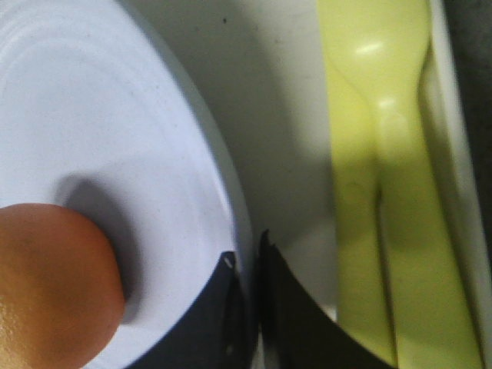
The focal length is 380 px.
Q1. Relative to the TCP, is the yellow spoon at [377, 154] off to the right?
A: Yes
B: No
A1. A: Yes

